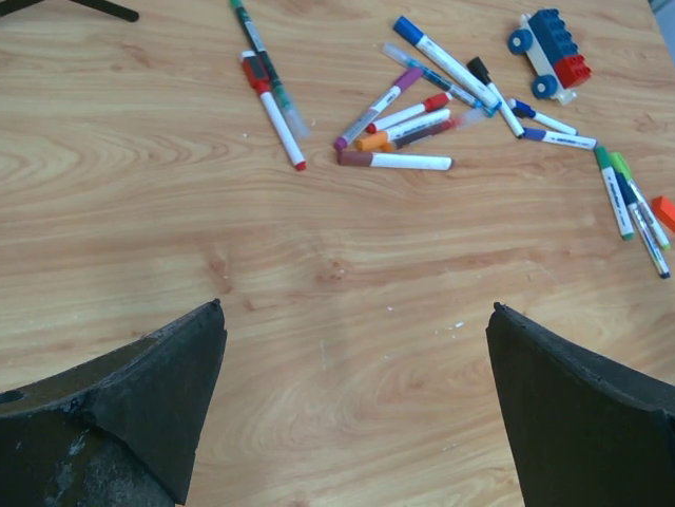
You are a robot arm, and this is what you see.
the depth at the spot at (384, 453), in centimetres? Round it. 34 centimetres
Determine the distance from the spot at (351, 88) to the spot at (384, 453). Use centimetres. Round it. 32 centimetres
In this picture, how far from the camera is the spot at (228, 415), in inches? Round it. 12 inches
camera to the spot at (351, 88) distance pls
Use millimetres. 432 millimetres
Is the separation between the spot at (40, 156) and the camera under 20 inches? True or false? True
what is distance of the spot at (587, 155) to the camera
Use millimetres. 552 millimetres
